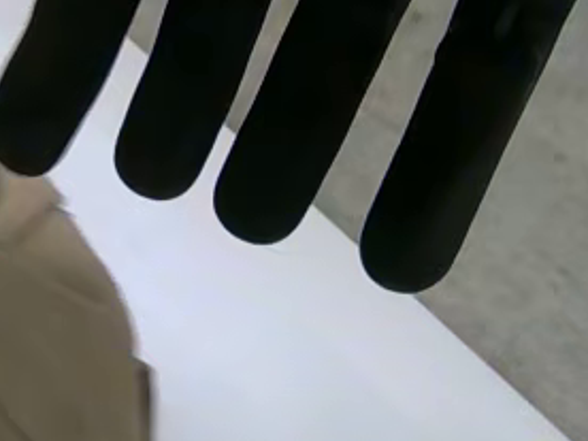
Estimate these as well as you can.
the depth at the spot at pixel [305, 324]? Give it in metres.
Approximately 0.498 metres
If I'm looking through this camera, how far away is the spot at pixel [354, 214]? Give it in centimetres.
Approximately 67.2 centimetres
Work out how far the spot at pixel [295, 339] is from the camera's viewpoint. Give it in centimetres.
Approximately 47.5 centimetres
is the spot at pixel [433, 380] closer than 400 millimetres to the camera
No
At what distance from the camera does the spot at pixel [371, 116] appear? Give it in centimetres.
Approximately 65.6 centimetres
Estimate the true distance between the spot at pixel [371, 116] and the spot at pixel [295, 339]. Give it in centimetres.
Approximately 23.8 centimetres
